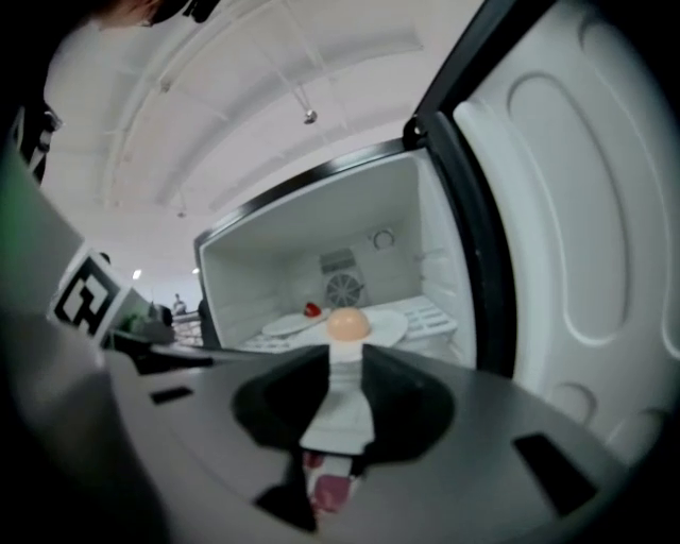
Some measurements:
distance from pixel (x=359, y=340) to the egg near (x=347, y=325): 2.2 cm.
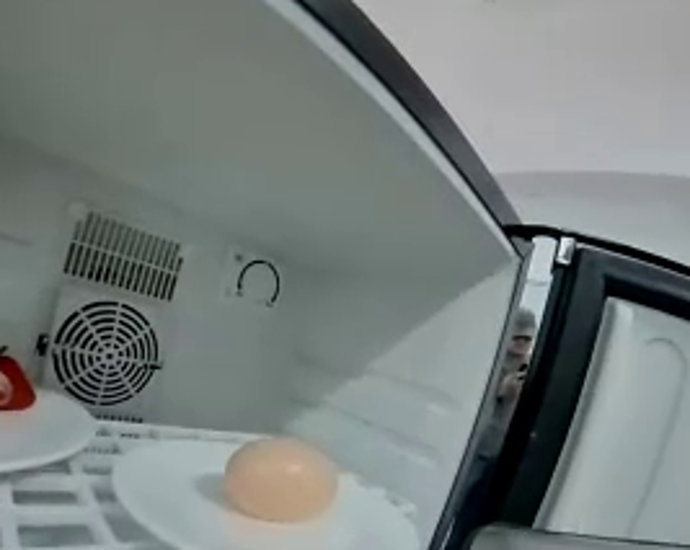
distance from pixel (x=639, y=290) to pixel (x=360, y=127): 20.1 cm.
